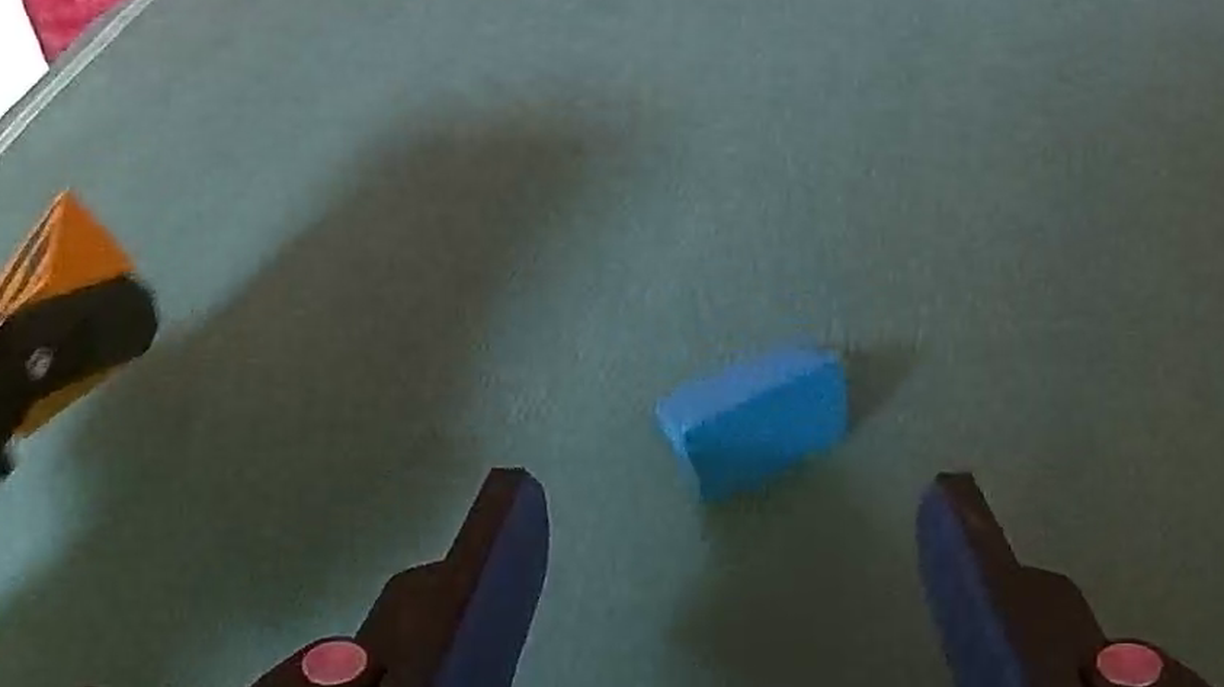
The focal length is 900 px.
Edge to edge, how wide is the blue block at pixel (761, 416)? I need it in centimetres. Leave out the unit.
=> 3.2
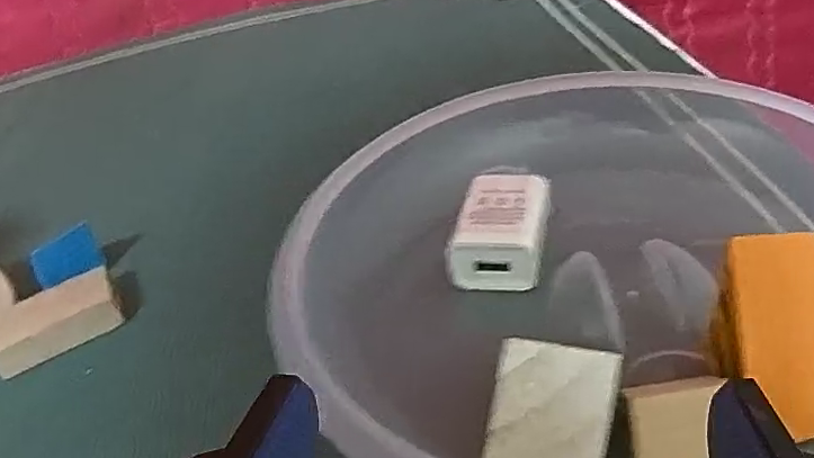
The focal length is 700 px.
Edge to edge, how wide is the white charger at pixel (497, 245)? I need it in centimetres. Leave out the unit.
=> 3.0
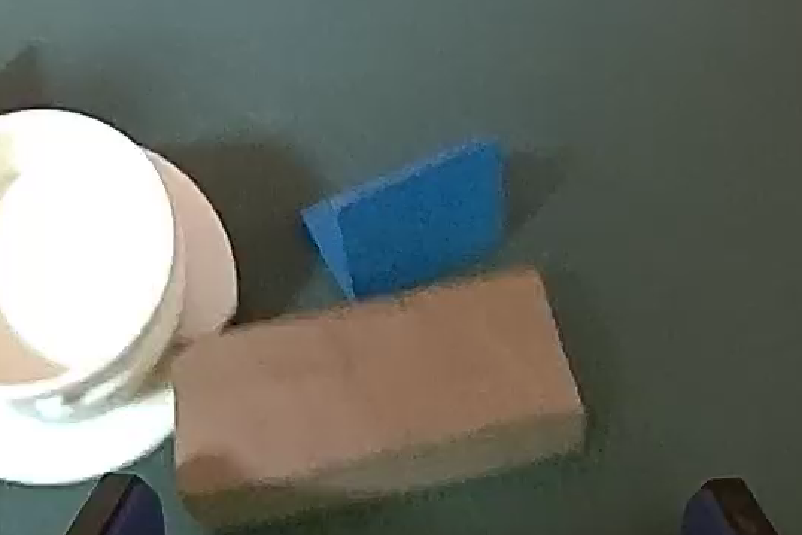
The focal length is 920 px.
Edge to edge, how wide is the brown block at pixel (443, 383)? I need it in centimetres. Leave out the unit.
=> 3.0
